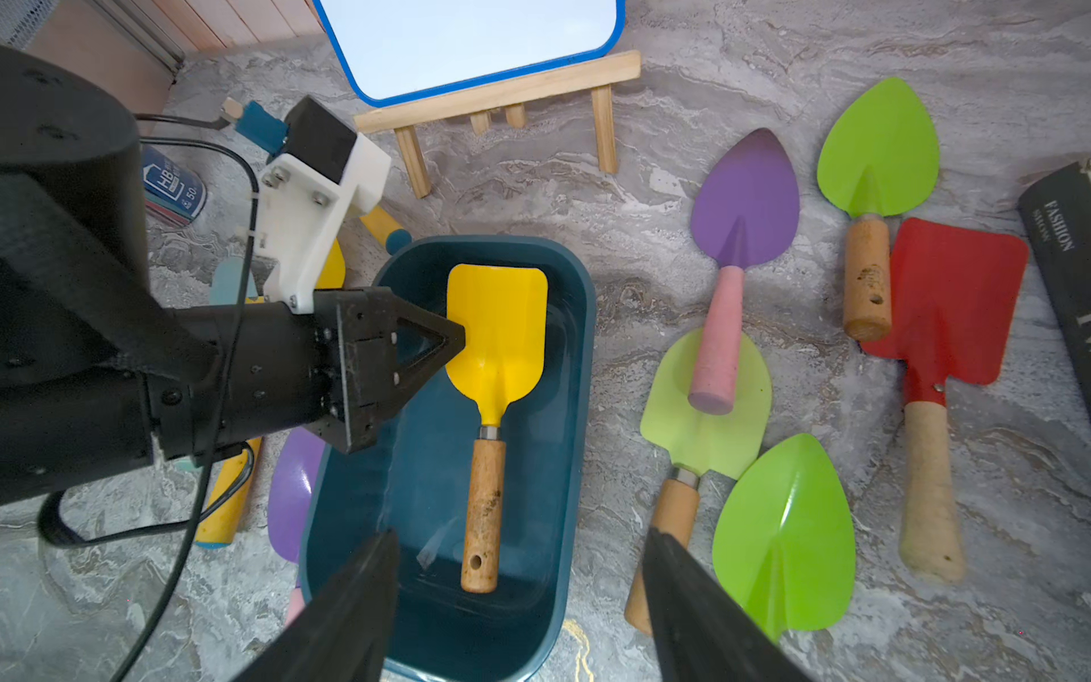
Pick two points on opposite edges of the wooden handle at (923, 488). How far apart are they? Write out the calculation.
Real size: about 9.0 cm
Opposite edges: (913, 402), (935, 579)
Size in pixels = sqrt((935 - 913)^2 + (579 - 402)^2) = 178 px
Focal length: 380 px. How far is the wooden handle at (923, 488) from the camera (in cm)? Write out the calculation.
Distance = focal length * real size / size in pixels = 380 * 9.0 / 178 = 19.2 cm
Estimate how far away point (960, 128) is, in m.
0.28
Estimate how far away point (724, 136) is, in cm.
32.3
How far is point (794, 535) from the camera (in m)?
0.23
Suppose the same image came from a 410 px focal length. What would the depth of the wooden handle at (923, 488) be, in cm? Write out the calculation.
Distance = focal length * real size / size in pixels = 410 * 9.0 / 178 = 20.7 cm
